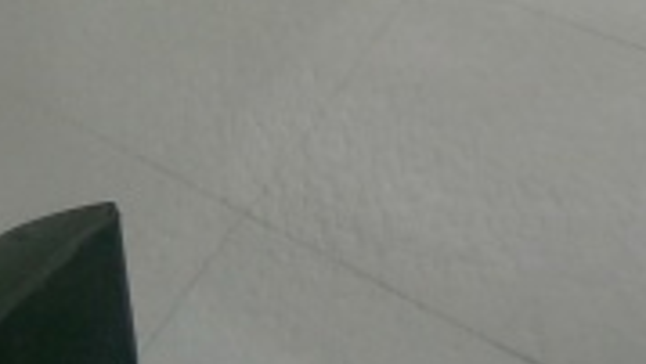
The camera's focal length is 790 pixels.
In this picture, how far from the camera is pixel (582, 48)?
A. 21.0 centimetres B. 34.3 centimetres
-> A
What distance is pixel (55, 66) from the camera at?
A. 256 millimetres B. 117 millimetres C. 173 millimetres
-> A
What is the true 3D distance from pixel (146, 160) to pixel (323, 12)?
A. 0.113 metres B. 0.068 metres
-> B
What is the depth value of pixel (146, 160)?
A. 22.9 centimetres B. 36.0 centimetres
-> A
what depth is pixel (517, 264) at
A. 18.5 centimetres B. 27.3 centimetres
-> A
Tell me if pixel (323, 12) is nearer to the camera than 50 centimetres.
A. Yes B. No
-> A
